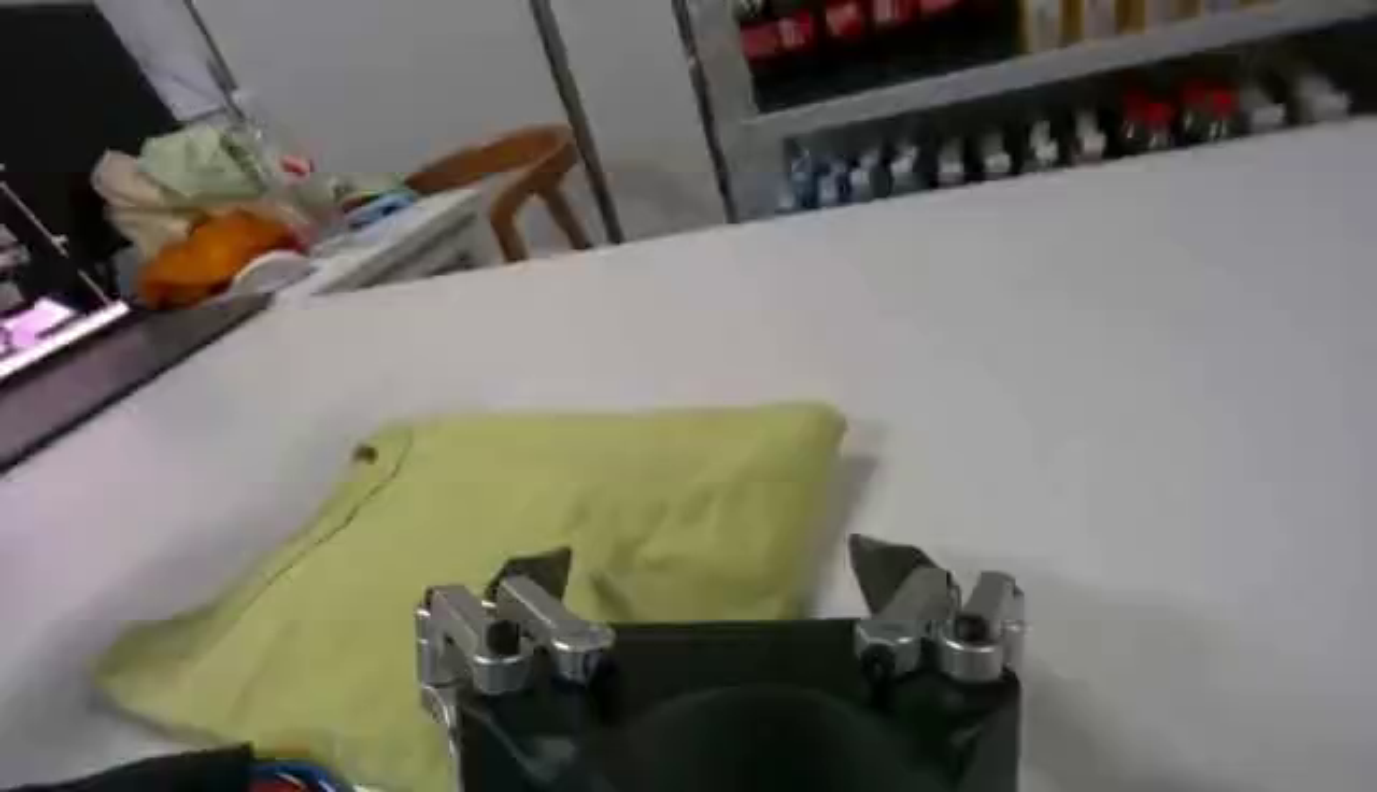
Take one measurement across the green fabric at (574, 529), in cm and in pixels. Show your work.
True span ~ 30.0 cm
Opposite edges: (176, 728), (823, 406)
Apparent span = sqrt((823 - 176)**2 + (728 - 406)**2) = 723 px
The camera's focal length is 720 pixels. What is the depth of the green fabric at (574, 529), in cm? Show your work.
Distance from the camera = focal length * true span / apparent span = 720 * 30.0 / 723 = 29.9 cm
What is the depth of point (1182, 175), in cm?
43.8
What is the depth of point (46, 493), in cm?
55.0
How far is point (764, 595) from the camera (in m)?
0.25
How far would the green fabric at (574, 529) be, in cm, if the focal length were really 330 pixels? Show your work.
Distance from the camera = focal length * true span / apparent span = 330 * 30.0 / 723 = 13.7 cm
